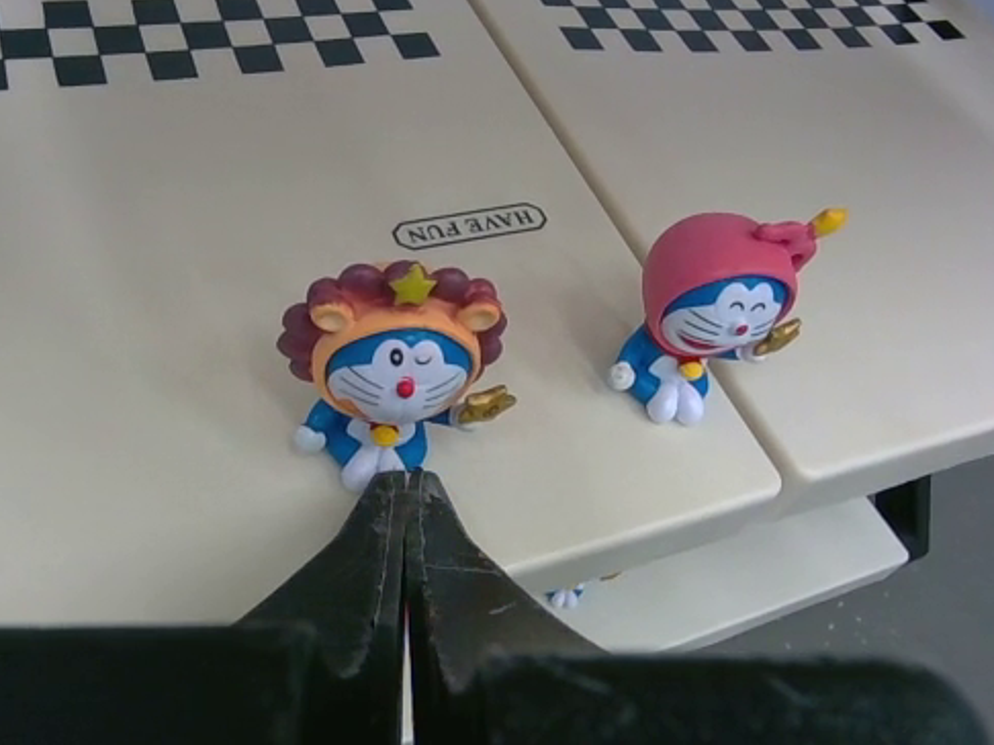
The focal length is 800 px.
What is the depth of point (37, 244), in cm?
17.8
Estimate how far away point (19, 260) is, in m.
0.175
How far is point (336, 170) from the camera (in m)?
0.208
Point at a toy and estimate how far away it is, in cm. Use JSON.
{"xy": [393, 342], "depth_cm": 12.9}
